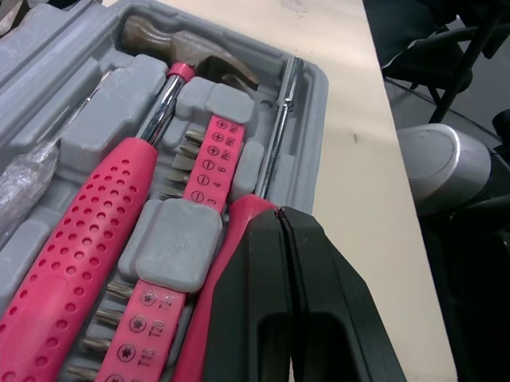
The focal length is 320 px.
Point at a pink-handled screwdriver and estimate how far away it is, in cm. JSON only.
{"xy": [52, 302], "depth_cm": 9.1}
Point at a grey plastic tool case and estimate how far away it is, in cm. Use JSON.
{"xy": [56, 57], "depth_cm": 13.0}
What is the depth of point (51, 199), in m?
0.117
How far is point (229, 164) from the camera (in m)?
0.134
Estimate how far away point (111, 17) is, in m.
0.152
